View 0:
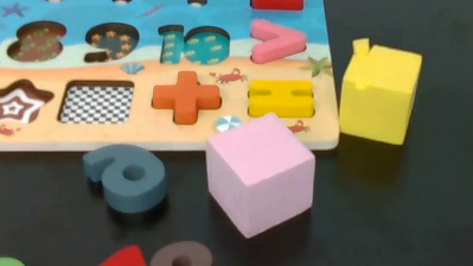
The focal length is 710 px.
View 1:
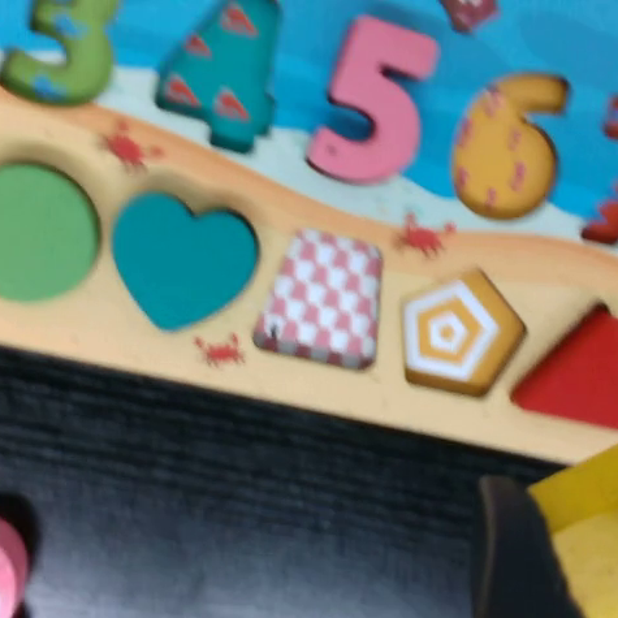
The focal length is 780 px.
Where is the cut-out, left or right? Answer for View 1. left
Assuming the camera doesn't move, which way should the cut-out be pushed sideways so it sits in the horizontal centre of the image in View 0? right
